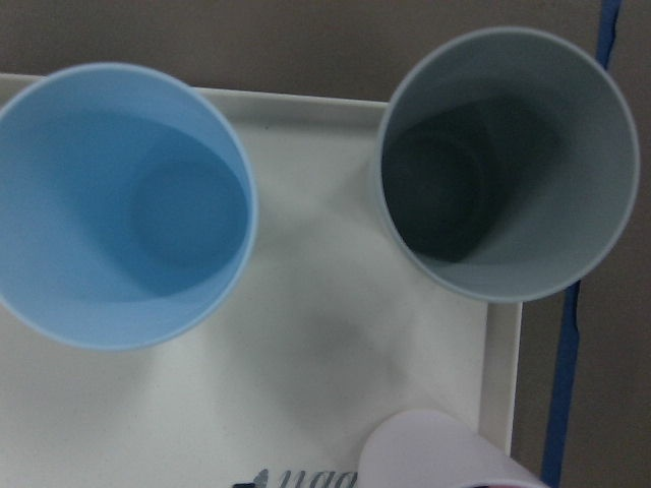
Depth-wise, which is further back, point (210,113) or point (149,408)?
Point (149,408).

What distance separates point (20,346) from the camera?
8.2 inches.

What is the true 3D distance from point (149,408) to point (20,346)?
2.4 inches.

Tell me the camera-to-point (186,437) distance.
8.4 inches.

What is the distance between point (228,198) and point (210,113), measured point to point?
3.2 inches.

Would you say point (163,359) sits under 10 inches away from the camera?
Yes.

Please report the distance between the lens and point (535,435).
8.9 inches.

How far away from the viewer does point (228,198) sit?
8.1 inches.

